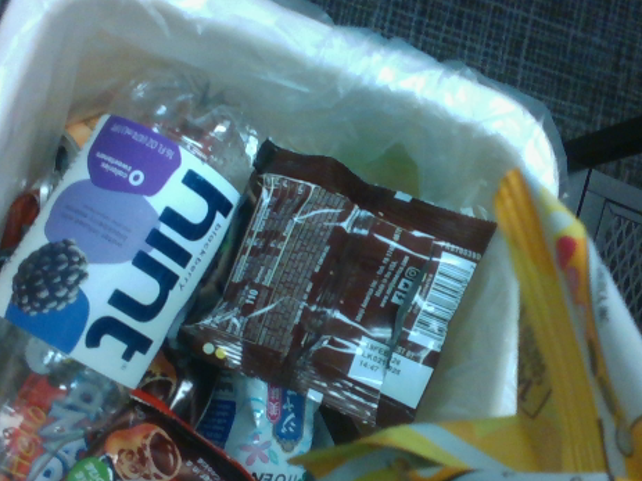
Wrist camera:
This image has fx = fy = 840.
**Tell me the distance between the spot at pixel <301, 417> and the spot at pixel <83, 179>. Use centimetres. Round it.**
14 cm

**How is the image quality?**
The image is somewhat soft and grainy, with a cool bluish tint, though large text is readable.

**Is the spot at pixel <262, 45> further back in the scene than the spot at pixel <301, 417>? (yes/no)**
No

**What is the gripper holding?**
No gripper is clearly visible, so it can't be told whether it's holding anything.

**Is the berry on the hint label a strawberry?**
No, it's a blackberry.

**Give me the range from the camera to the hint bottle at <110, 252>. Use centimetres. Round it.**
31 cm

